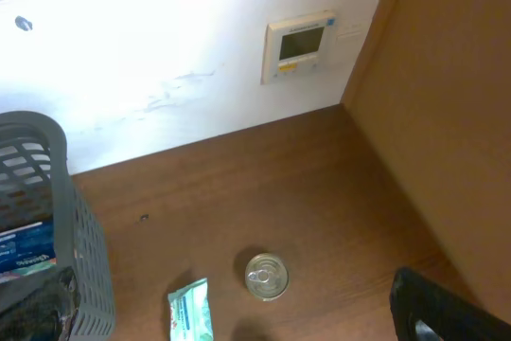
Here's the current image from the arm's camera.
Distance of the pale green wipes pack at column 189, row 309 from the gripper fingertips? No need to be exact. 44 cm.
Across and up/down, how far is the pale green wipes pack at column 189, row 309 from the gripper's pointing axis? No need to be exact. Left: 8 cm; down: 33 cm.
